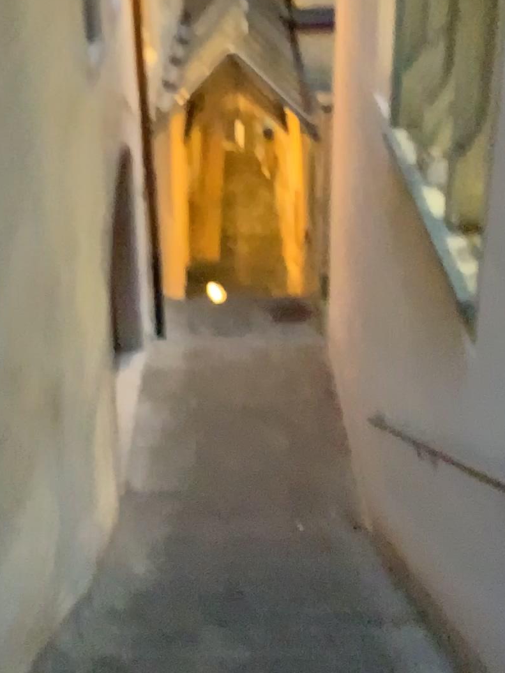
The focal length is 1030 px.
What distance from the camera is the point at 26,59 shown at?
3873mm

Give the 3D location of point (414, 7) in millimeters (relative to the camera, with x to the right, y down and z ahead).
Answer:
(710, -1449, 4514)

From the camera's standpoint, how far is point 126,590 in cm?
492

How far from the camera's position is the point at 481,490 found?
3.51 meters

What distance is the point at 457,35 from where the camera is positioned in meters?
4.35

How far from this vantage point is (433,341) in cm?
422

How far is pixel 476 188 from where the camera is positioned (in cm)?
413

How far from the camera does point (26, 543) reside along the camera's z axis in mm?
3761

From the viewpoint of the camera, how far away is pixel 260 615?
179 inches

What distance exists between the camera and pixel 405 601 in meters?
4.75
